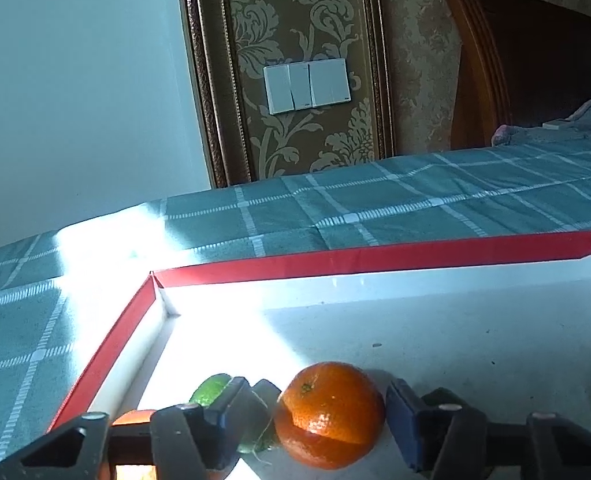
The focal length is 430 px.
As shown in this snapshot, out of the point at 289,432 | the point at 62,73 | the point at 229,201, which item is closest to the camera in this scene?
the point at 289,432

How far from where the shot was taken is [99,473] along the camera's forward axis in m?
0.067

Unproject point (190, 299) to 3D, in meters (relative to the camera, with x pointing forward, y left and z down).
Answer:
(0.280, 0.070, 0.039)

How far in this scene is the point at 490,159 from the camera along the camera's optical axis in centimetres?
54.9

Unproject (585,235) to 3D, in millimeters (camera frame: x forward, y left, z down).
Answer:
(243, -195, -8)

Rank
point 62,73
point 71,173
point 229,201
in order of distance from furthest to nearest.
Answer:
point 71,173
point 62,73
point 229,201

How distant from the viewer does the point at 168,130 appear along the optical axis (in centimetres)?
73.1

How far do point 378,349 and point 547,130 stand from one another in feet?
3.443

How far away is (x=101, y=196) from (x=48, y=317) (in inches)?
18.23

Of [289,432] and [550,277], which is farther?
[550,277]

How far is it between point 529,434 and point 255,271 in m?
0.210

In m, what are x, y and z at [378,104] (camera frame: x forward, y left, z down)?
(0.872, -0.171, -0.289)

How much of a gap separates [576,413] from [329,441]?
0.123 meters

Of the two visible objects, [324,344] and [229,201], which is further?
[229,201]

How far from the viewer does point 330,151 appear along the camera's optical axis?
84.9 centimetres

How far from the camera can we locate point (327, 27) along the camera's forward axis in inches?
30.16

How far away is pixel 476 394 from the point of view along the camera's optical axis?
184 mm

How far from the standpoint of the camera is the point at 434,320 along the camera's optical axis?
239mm

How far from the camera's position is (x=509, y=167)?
1.687ft

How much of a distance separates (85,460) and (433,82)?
3.572 feet

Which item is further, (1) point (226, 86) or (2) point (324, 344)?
(1) point (226, 86)

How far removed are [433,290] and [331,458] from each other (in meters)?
0.150

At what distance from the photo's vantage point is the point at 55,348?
27.0cm
